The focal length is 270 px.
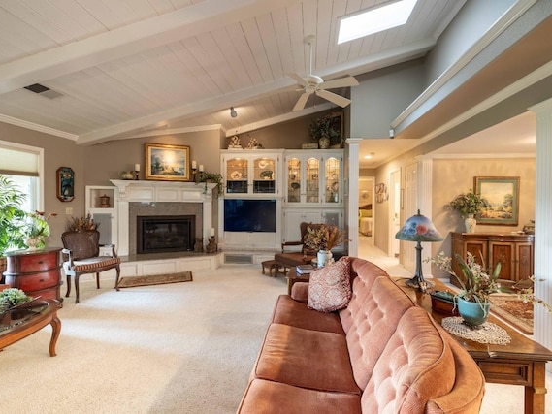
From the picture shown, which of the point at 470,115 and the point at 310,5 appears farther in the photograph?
the point at 470,115

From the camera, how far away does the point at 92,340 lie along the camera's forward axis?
2724 millimetres

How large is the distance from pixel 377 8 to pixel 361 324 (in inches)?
125

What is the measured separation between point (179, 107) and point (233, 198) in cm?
224

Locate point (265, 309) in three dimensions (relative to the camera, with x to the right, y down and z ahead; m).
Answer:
(-0.13, 1.30, 3.42)

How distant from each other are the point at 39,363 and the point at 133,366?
81cm

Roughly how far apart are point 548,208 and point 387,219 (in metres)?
4.56

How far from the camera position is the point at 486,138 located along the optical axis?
3.35 m

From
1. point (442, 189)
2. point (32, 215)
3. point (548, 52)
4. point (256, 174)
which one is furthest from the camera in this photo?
point (256, 174)

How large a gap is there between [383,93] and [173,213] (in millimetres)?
4579

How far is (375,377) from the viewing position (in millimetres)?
1180

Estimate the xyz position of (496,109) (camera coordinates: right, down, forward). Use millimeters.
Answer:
(2301, -1023, 2716)

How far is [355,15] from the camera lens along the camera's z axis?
292 centimetres

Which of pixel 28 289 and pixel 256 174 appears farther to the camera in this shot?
pixel 256 174

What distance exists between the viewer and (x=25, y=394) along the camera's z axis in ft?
6.55

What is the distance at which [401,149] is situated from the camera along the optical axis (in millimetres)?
5327

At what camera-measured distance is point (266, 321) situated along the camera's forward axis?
10.2 feet

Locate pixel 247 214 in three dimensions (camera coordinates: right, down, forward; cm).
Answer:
(-60, 17, 596)

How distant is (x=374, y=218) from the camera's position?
7.99 meters

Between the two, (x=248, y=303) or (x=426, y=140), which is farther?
(x=426, y=140)

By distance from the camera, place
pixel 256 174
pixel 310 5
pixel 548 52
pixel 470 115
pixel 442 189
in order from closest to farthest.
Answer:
pixel 548 52 < pixel 310 5 < pixel 470 115 < pixel 442 189 < pixel 256 174

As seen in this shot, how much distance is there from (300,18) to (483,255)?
14.2 feet

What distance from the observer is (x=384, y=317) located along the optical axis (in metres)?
1.44
